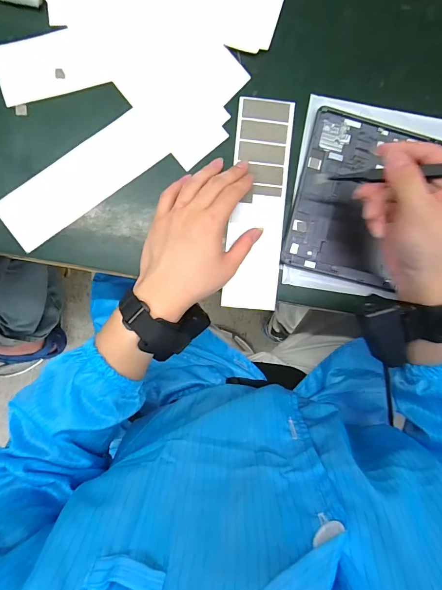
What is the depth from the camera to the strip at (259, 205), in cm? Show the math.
Edge pixels: (267, 99), (247, 309)
Physical span parallel to the image plane ≈ 22.3 cm
Span in pixels = √((267 - 247)² + (309 - 99)²) = 211 px
Focal length ≈ 340 px
Distance = focal length · physical span / span in pixels = 340 · 22.3 / 211 = 35.9 cm
